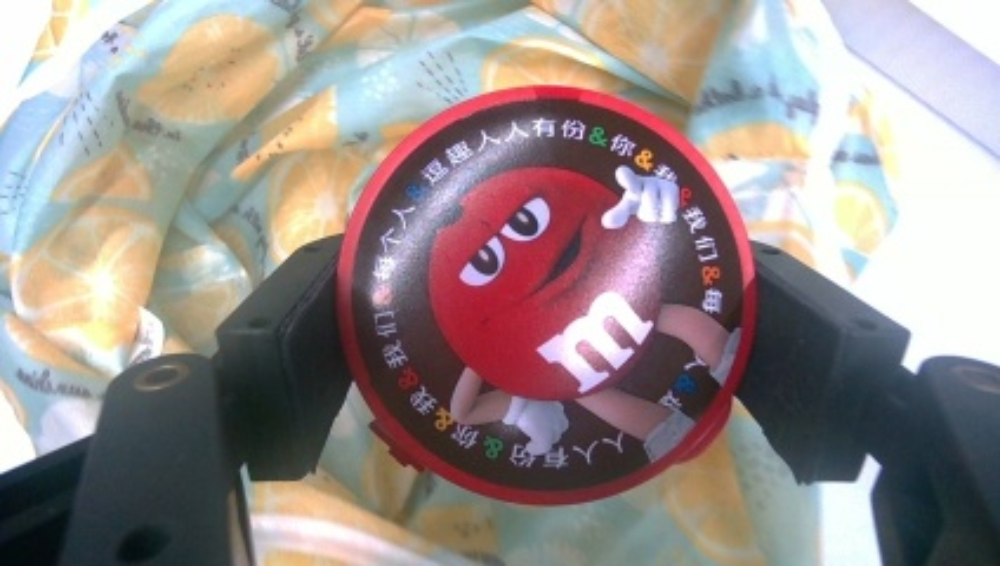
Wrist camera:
the fabric depth value = 17.4 centimeters.
the round red candy tin depth value = 8.7 centimeters.
the round red candy tin real width = 7.1 centimeters.
